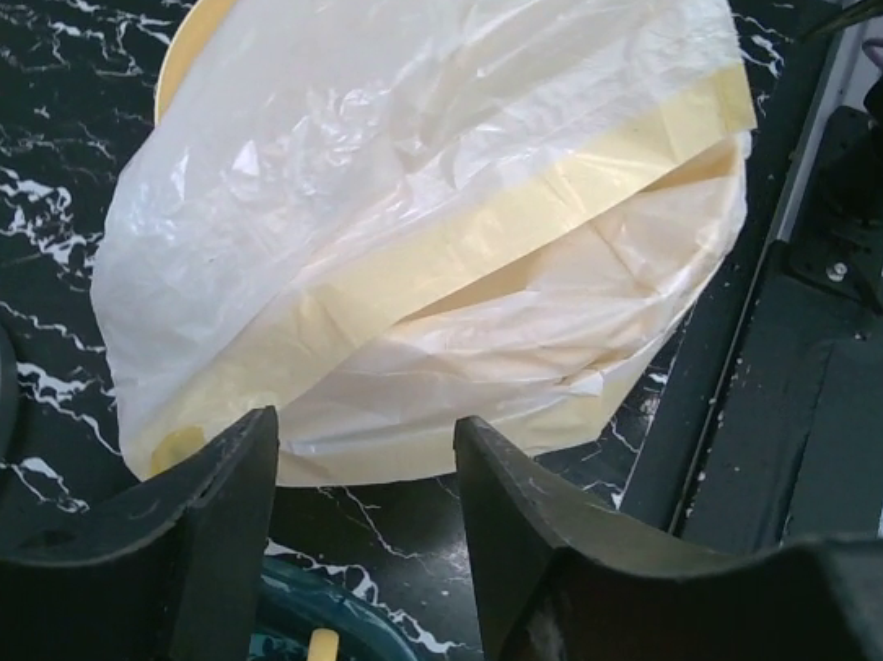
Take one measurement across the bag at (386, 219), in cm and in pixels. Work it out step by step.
Physical size ~ 22.4 cm
Edges: (106, 219), (743, 219)
Size in the image = 743 - 106 = 637 px
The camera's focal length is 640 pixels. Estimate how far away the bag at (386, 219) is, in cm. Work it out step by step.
Distance = focal length * physical size / size in the image = 640 * 22.4 / 637 = 22.5 cm
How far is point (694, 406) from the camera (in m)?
0.468
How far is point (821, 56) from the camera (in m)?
0.616
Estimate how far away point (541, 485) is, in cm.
10.0
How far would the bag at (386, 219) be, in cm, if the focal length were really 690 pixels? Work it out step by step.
Distance = focal length * physical size / size in the image = 690 * 22.4 / 637 = 24.3 cm
